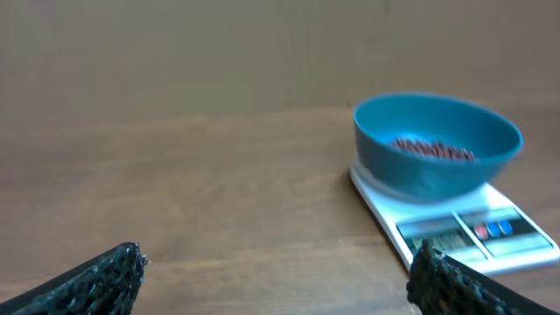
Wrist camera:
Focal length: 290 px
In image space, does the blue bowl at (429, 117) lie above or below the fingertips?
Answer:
In the photo, the blue bowl at (429, 117) is above the fingertips.
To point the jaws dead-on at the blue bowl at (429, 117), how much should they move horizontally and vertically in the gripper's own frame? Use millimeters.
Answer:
To center the blue bowl at (429, 117) on the tool axis, the gripper moves 205 millimeters right and 50 millimeters down.
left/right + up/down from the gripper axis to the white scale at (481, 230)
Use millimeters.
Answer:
To line the gripper up with the white scale at (481, 230) in its own frame, it should move 205 millimeters right and 121 millimeters down.
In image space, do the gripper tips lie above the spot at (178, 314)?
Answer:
Yes.
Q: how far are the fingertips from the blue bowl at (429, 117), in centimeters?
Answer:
Around 37.3 centimeters, I'd say.
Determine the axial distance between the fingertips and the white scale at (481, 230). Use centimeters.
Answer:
15.6 centimeters ahead.
